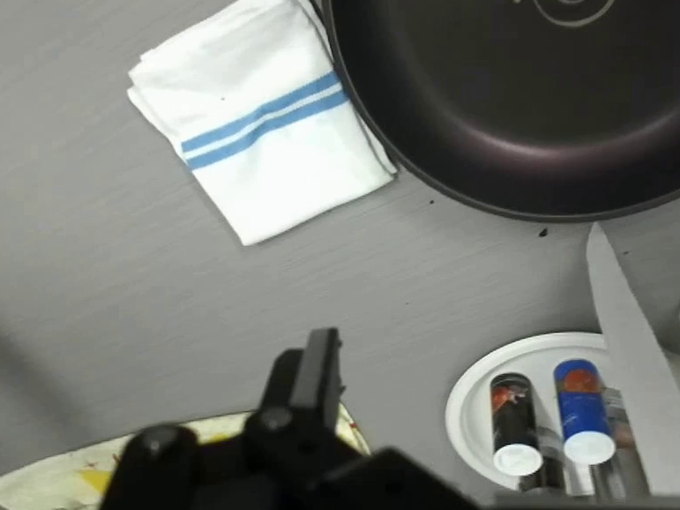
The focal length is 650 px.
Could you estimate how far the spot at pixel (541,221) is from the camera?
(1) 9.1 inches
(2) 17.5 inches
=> (2) 17.5 inches
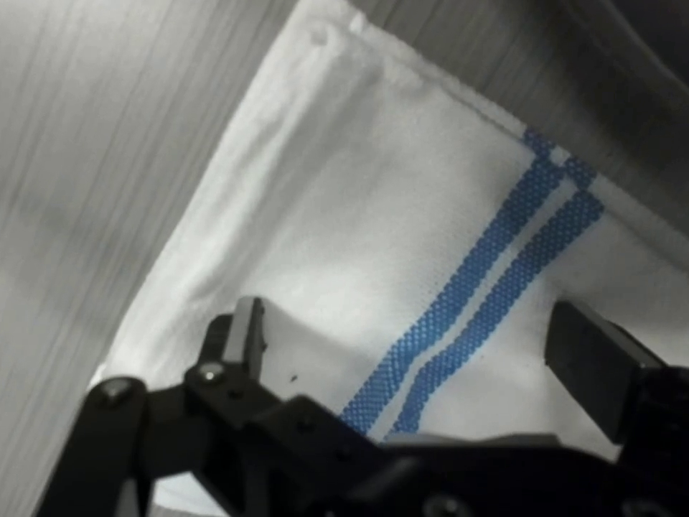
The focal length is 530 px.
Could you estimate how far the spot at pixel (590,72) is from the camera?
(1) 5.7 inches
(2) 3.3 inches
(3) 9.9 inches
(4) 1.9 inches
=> (1) 5.7 inches
